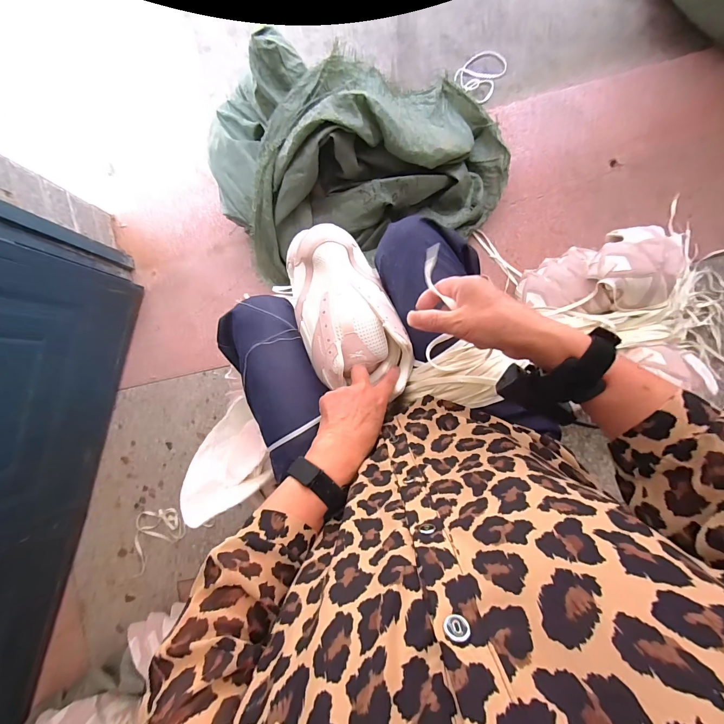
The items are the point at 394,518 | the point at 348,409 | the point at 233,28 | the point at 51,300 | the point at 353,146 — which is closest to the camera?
the point at 394,518

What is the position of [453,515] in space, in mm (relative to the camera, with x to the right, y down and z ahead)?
(66, 110, 244)

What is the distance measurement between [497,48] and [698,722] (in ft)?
4.214

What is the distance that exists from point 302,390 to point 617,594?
369mm

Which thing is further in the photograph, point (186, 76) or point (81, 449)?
point (186, 76)

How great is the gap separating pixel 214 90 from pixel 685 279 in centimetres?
140.1

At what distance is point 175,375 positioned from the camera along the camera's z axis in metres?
0.973

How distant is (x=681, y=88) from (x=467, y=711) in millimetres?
1305

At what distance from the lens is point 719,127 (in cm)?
83.1

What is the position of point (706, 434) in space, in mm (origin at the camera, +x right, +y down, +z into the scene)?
(233, 49, 230)

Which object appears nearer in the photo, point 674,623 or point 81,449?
point 674,623

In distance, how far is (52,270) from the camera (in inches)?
28.50

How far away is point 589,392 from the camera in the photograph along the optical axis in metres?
0.272

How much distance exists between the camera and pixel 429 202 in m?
0.828

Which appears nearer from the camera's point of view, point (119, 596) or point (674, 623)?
point (674, 623)

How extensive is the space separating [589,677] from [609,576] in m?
0.045

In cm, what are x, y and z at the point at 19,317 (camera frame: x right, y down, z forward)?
(-68.9, -9.0, 68.7)

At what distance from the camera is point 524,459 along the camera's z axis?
0.282 meters

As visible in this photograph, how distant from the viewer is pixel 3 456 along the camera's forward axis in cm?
69.9

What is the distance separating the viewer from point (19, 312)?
684 millimetres

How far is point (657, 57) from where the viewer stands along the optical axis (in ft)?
2.885

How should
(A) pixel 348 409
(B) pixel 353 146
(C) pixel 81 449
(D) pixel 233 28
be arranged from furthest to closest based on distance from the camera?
1. (D) pixel 233 28
2. (C) pixel 81 449
3. (B) pixel 353 146
4. (A) pixel 348 409

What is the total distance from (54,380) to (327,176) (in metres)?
0.763
